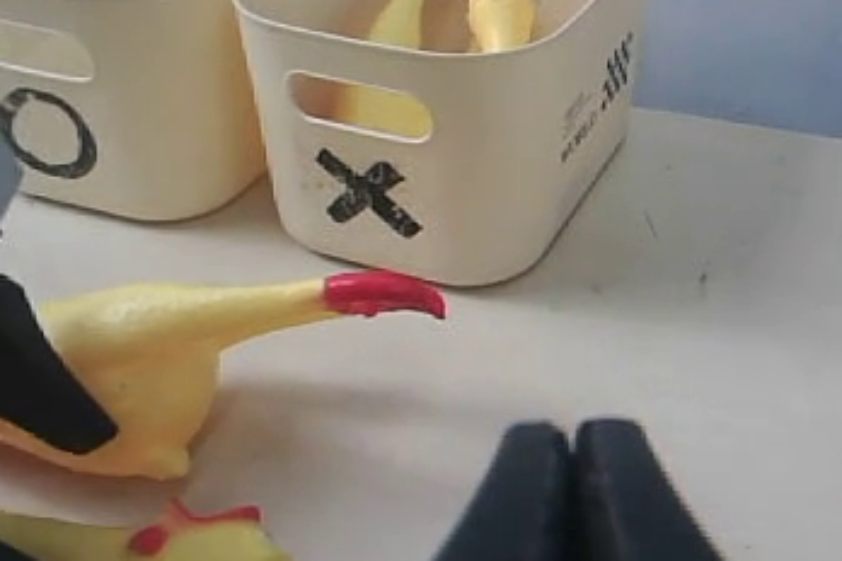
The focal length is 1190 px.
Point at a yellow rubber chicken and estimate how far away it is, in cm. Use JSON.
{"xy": [143, 346], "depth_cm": 48.0}
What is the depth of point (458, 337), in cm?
60.1
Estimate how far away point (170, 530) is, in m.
0.439
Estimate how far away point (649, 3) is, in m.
0.917
